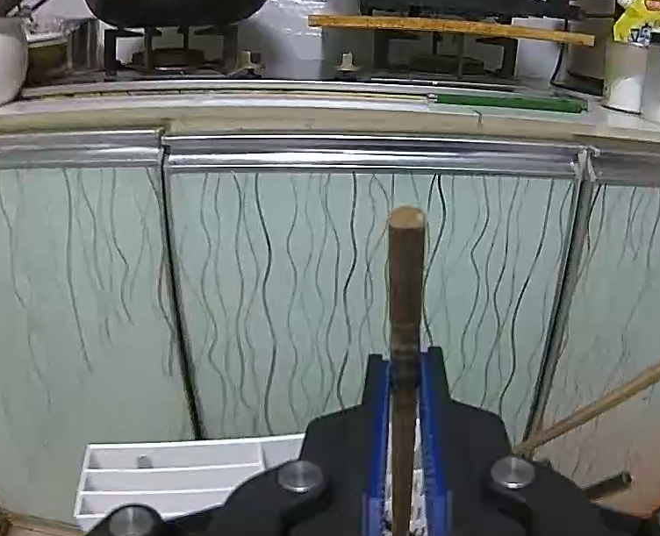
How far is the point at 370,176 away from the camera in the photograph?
54.6 centimetres

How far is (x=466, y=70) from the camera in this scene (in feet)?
2.560

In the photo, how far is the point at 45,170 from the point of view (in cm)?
54.1

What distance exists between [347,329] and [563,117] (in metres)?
0.345

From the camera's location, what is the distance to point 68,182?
0.547 m

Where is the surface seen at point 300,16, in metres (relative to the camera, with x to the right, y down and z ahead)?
(-0.070, -0.504, 1.007)

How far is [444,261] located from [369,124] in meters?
0.174

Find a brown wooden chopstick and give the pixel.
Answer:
[405, 293]

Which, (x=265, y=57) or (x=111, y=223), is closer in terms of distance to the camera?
(x=111, y=223)

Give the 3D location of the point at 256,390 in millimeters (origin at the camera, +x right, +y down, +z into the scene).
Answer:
(-93, 153, 662)

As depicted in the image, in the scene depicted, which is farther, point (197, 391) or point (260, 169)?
point (197, 391)

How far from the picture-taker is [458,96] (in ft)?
1.893

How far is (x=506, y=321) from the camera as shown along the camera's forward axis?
2.027 ft

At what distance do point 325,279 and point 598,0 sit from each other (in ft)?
2.270

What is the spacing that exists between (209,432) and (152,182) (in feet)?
1.117

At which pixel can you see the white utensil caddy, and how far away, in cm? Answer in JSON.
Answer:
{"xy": [172, 473], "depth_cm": 27.5}

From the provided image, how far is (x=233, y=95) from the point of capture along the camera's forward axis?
0.561 meters

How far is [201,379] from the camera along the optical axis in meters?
0.656

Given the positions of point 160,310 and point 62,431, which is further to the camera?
point 62,431
